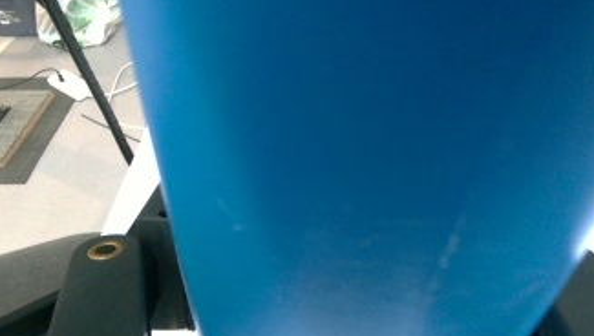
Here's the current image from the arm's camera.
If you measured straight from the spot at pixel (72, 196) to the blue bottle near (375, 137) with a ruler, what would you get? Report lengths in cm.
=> Best guess: 136.6 cm.
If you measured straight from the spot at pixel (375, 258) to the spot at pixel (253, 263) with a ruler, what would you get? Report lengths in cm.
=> Best guess: 1.7 cm.
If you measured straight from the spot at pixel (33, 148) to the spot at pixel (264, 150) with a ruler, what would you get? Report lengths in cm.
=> Best guess: 160.9 cm.
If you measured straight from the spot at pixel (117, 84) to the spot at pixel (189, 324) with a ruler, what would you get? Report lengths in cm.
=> Best guess: 173.1 cm.
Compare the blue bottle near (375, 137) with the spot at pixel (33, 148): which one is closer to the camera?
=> The blue bottle near (375, 137) is the nearer one.
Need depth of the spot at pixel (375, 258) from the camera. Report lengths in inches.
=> The spot at pixel (375, 258) sits about 2.1 in away.
